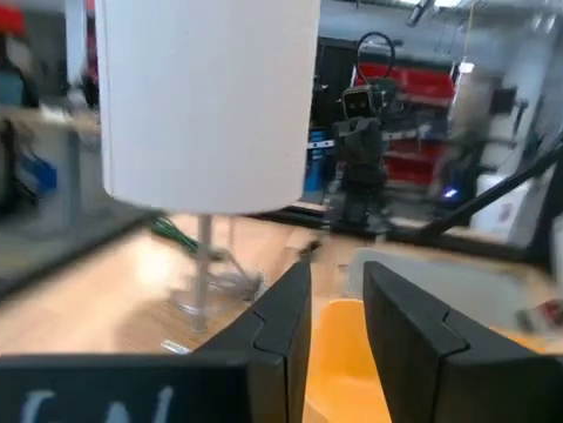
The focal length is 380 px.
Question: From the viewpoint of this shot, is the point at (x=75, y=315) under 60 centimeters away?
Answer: Yes

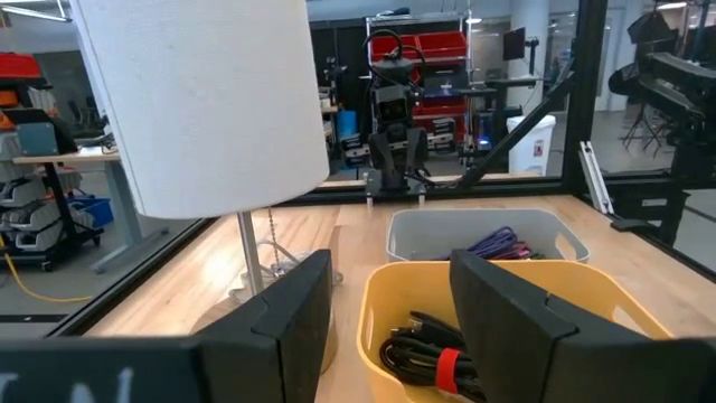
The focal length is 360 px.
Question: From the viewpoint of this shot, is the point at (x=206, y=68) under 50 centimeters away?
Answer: Yes

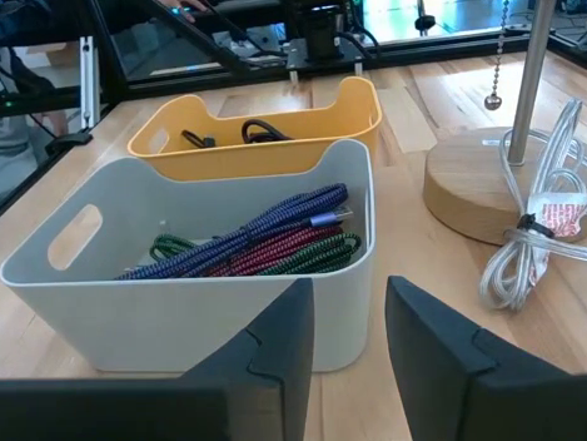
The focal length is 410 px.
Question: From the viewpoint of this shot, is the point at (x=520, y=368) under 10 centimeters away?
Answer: Yes

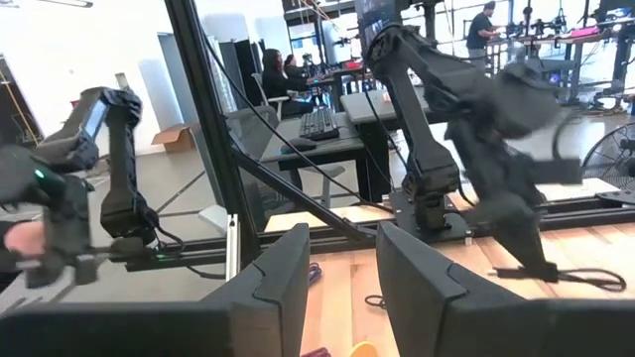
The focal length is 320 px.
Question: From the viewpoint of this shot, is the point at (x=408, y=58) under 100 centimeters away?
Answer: Yes

